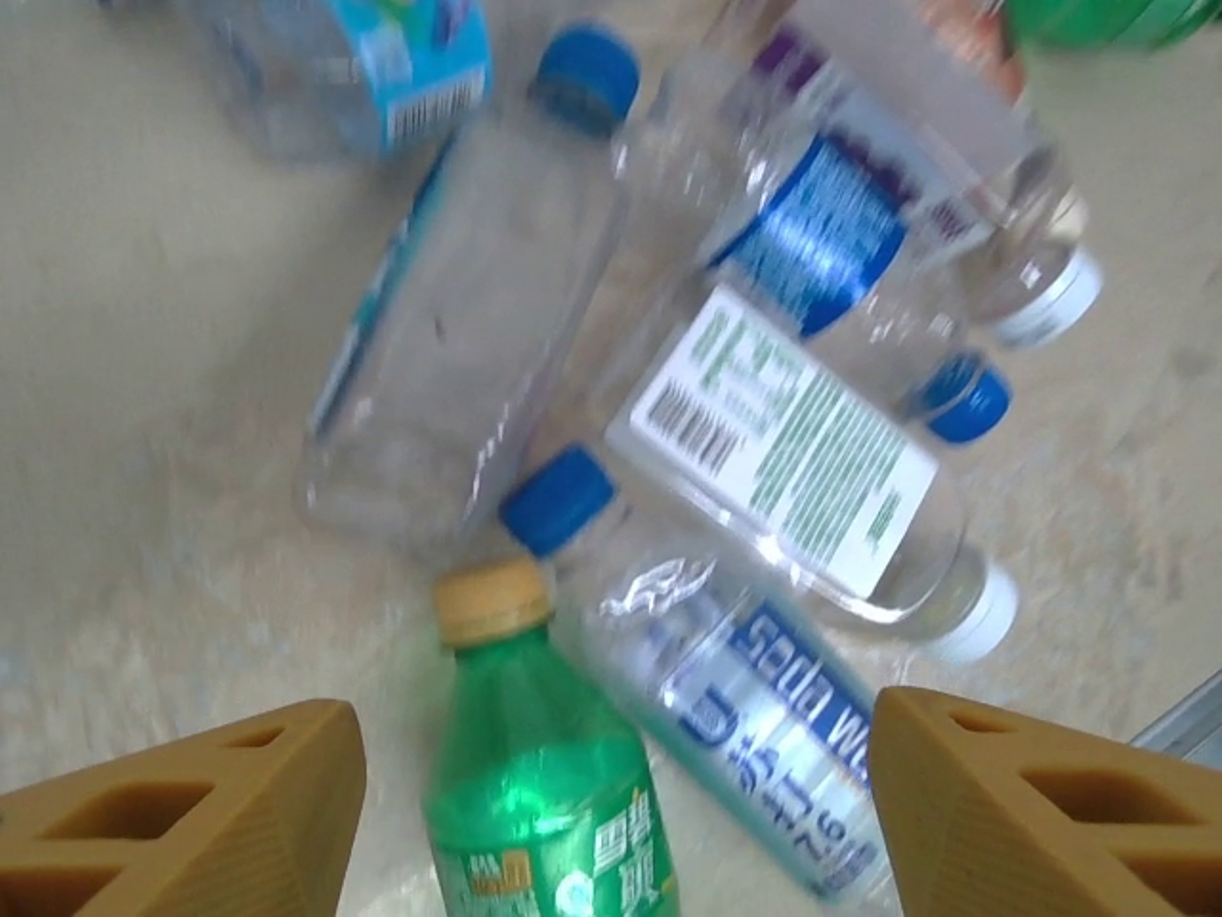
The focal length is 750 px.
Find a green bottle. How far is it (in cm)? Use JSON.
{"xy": [548, 818], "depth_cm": 17.4}
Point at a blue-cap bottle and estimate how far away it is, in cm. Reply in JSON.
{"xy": [736, 688], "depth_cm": 19.3}
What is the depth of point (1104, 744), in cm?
7.2
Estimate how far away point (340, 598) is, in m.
0.22
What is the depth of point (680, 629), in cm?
19.5
